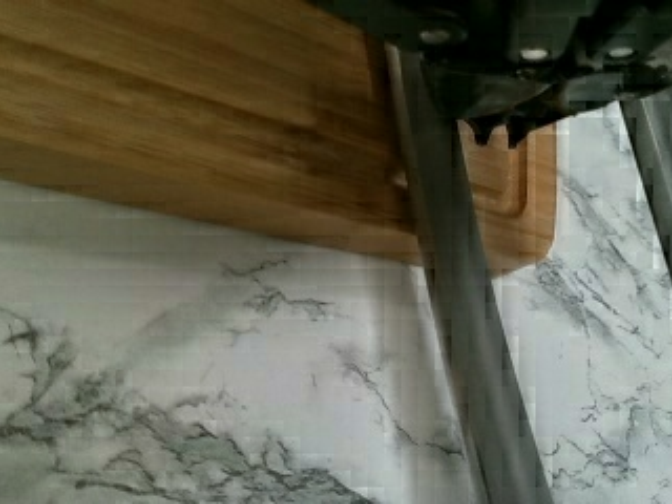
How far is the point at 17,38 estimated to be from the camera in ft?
0.47

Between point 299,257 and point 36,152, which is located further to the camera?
point 299,257

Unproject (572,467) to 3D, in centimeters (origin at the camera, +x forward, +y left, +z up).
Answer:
(21.7, -8.0, -7.3)

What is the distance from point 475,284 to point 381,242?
0.04 m

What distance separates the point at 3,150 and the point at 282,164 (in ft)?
0.20

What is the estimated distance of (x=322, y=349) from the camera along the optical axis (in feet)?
0.59

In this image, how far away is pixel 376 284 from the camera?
19.6 cm

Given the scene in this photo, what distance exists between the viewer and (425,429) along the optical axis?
18.9 centimetres

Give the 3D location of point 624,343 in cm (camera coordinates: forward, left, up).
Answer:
(25.5, -11.6, -3.7)

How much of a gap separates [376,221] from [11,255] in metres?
0.09

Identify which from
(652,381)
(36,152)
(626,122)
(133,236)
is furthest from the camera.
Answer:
(626,122)

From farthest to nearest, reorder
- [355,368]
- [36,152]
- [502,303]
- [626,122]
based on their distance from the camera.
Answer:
1. [626,122]
2. [502,303]
3. [355,368]
4. [36,152]

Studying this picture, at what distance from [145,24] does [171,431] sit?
0.10 meters

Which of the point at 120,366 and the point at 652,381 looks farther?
the point at 652,381

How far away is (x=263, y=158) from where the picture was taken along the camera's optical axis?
0.542 ft

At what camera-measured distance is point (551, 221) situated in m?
0.22

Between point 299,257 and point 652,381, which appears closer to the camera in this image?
point 299,257

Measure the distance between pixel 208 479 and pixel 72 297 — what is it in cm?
5.2

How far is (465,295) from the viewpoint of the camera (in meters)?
0.16

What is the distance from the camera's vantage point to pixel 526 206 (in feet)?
0.71

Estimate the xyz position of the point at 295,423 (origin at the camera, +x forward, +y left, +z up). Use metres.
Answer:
(0.168, 0.010, -0.044)

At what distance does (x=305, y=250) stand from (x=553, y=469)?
112mm

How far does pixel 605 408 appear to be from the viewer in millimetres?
236
